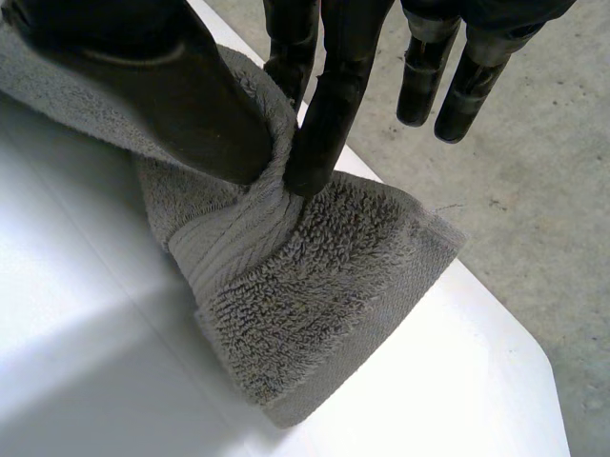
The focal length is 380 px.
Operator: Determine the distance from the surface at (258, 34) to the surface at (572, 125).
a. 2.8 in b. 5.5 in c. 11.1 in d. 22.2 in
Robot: d
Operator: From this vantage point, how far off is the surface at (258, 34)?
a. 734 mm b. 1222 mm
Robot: a
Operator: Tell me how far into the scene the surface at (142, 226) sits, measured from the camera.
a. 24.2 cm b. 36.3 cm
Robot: a
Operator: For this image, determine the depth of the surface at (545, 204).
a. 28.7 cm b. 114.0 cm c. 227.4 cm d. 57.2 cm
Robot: d
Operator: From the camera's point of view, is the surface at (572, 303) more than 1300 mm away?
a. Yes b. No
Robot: b
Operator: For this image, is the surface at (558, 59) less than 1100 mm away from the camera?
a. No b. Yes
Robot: b
